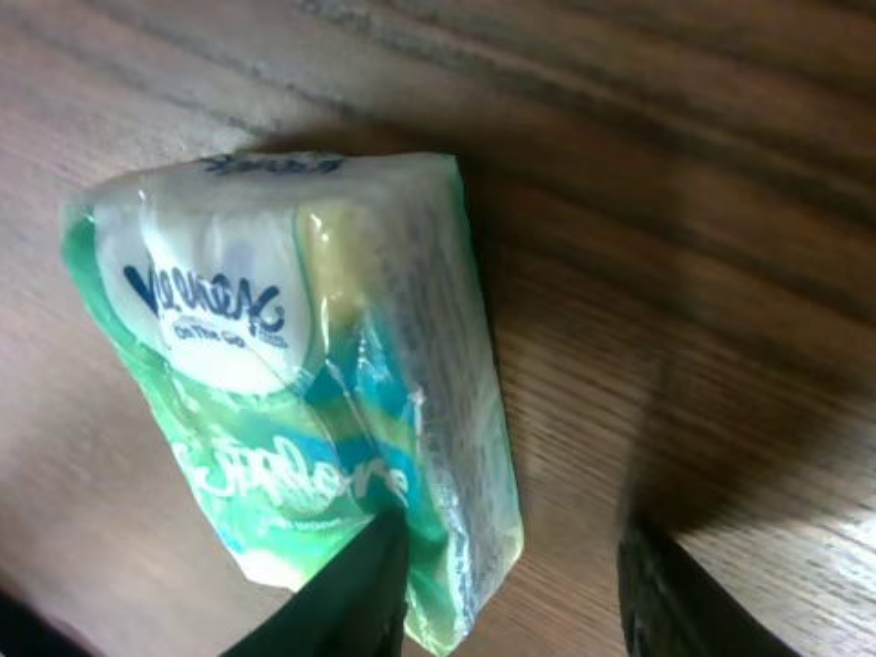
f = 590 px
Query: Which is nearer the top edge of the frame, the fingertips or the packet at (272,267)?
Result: The packet at (272,267).
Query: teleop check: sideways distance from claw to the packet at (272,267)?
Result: Left: 28 mm.
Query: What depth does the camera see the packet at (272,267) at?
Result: 70 mm.
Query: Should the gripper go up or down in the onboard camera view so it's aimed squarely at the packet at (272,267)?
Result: Up.
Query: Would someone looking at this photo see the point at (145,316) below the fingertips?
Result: No.
